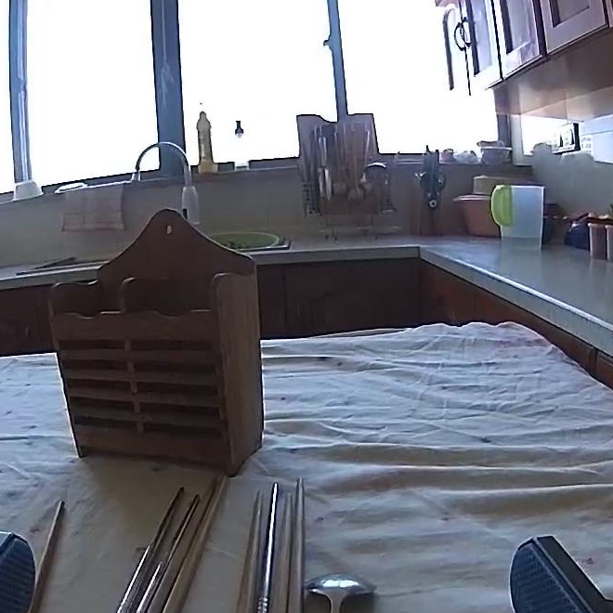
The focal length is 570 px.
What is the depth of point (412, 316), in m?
1.48
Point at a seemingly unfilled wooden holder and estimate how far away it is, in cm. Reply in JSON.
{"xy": [159, 351], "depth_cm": 38.8}
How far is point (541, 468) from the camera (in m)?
0.35
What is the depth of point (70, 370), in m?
0.42
